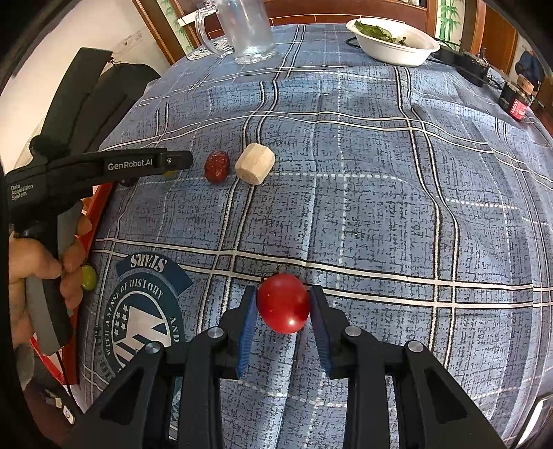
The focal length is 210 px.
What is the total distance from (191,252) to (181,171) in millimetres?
92

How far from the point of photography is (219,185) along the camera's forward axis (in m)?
0.17

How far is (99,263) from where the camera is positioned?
175 millimetres

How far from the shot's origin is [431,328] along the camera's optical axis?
0.10 m

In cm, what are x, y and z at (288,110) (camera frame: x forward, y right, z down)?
(19.3, 0.6, -13.2)

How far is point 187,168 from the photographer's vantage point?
0.18m

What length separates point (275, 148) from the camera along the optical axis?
16.7 centimetres

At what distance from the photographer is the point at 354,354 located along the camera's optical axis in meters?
0.07

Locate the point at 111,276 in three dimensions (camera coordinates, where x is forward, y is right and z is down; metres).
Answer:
(0.166, -0.177, 0.041)

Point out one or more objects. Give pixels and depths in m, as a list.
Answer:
- glossy red cherry tomato (283, 304): 0.106 m

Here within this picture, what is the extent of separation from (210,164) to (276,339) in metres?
0.14

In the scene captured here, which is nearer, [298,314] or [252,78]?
[298,314]

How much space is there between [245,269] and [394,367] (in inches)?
4.26

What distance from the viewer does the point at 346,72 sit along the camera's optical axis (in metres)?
0.17

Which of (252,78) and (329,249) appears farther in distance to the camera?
(252,78)

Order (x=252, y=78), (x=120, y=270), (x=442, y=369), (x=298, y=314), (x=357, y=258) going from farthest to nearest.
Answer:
(x=252, y=78), (x=120, y=270), (x=357, y=258), (x=298, y=314), (x=442, y=369)

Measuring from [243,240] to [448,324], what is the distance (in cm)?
15.5

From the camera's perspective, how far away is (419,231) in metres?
0.12
